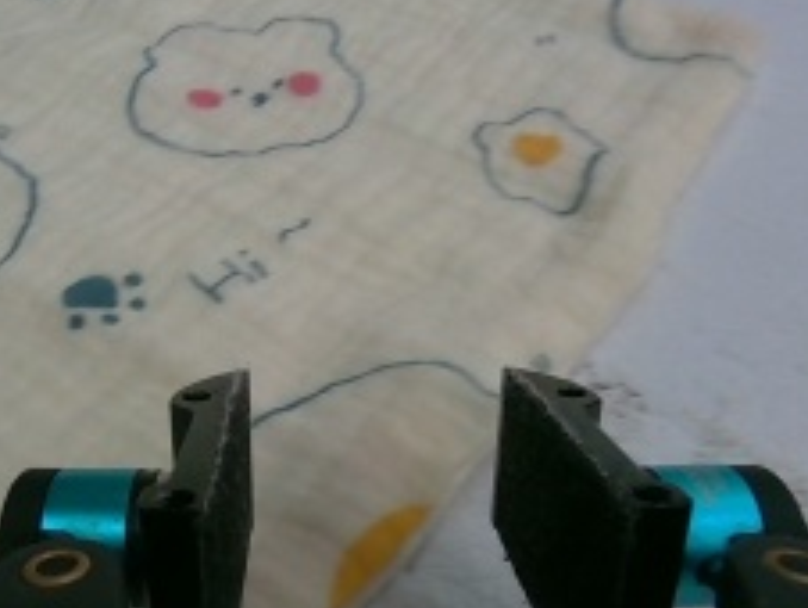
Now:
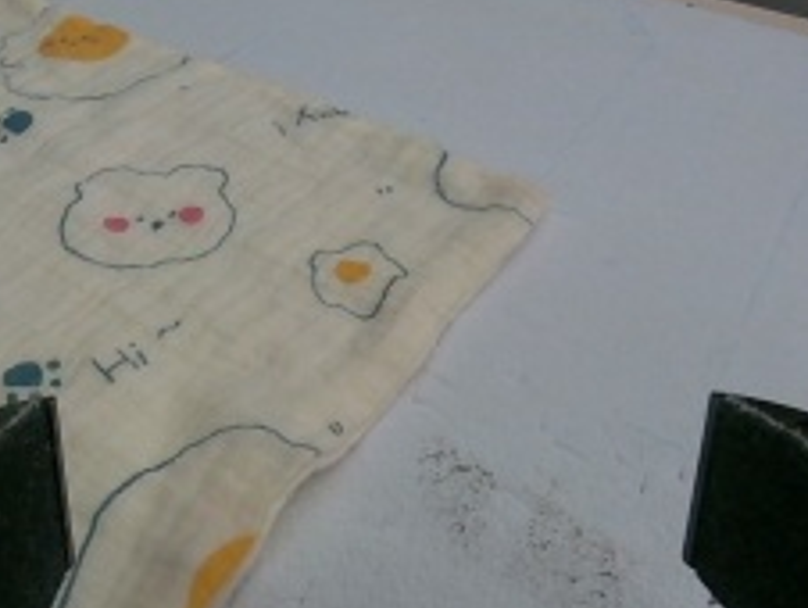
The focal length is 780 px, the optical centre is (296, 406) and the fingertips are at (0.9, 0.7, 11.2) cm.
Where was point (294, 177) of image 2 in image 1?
[425, 27]
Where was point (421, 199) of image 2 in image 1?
[597, 50]
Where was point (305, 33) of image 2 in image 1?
out of view
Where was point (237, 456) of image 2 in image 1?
[411, 401]
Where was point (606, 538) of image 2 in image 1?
[796, 475]
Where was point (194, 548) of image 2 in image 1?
[347, 514]
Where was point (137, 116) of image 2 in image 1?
out of view
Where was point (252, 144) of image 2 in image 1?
out of view
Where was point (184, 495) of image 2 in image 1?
[333, 444]
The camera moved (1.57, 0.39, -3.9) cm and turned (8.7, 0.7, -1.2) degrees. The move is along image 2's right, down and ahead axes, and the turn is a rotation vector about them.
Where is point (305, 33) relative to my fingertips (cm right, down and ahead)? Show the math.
Same point in image 1: out of view, so can't triangulate
Estimated depth ≈ 31.6 cm
Right of the camera = (x - centre x) · depth / focal length = (305 - 296) · 31.6 / 780 = 0.4 cm
Down from the camera = (y - centre y) · depth / focal length = (33 - 406) · 31.6 / 780 = -15.1 cm
Offset = (right, down, depth) - fingertips = (0.4, -15.1, 31.6) - (0.9, 0.7, 11.2) = (-0.5, -15.8, 20.4) cm
Between the fingers? no
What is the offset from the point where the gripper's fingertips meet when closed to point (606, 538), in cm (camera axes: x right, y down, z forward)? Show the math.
Same point in image 1: (796, 475)
Lens distortion: small
With the camera's turn undone = (796, 475) rotated by (-8.7, -0.7, 1.2) degrees = (793, 607)
Shift in x = 793 - 606 = 187 px
Pixels from centre = 793 - 296 = 497 px
Depth = (focal length · move right - pixels from centre · move ahead) / shift = (780 · 1.57 - 497 · (-3.9)) / 187 = (1224.6 - (-1938.3)) / 187 = 3162.9 / 187 = 16.9 cm
Right of the camera = (x - centre x) · depth / focal length = (606 - 296) · 16.9 / 780 = 6.7 cm
Down from the camera = (y - centre y) · depth / focal length = (538 - 406) · 16.9 / 780 = 2.9 cm
Offset = (right, down, depth) - fingertips = (6.7, 2.9, 16.9) - (0.9, 0.7, 11.2) = (5.8, 2.2, 5.7) cm
Between the fingers? no
